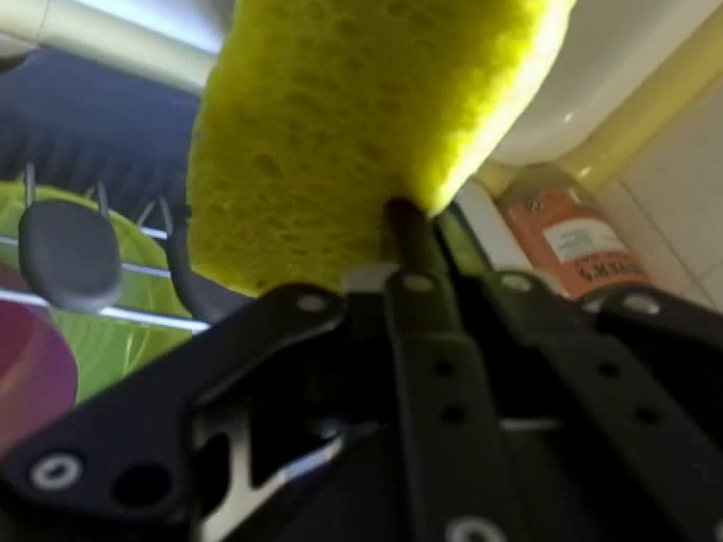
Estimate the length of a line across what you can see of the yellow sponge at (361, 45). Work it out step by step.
True span ≈ 6.3 cm
Edges: (233, 24), (545, 75)
Apparent span = sqrt((545 - 233)^2 + (75 - 24)^2) = 316 px
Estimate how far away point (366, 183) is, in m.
0.159
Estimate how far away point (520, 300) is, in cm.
12.3
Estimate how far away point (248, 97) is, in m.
0.161
